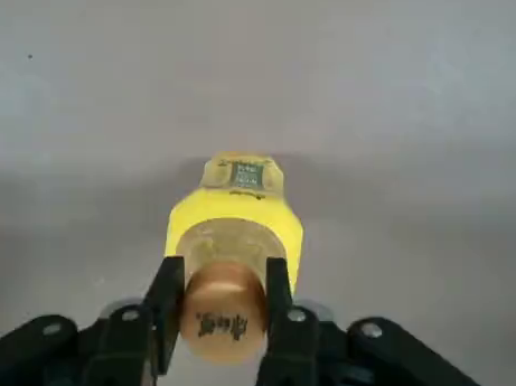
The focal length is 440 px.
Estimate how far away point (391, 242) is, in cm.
41.6
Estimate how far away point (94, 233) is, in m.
0.41
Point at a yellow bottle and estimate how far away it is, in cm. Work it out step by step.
Pixel: (236, 222)
Endpoints: (166, 249), (298, 266)
Apparent size = √((298 − 166)² + (266 − 249)²) = 133 px
Physical size ≈ 5.7 cm
Depth = focal length × physical size / apparent size = 440 × 5.7 / 133 = 18.9 cm
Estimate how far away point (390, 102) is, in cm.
41.2
